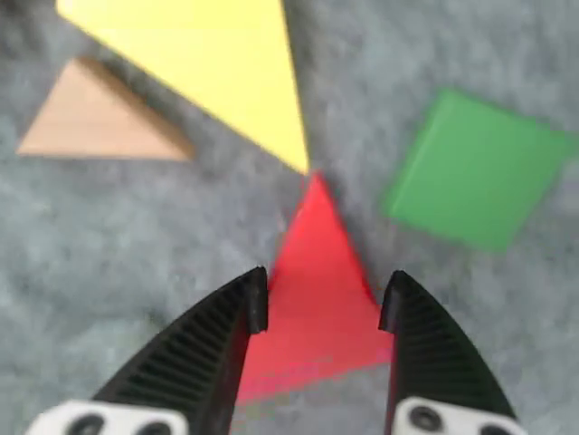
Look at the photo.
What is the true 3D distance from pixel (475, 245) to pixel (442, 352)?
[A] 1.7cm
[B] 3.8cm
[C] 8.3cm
[B] 3.8cm
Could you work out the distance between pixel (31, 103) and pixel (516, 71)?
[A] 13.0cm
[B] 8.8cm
[A] 13.0cm
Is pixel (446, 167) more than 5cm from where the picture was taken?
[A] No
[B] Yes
[B] Yes
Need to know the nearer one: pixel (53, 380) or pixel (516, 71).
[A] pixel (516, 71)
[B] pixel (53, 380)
[A] pixel (516, 71)
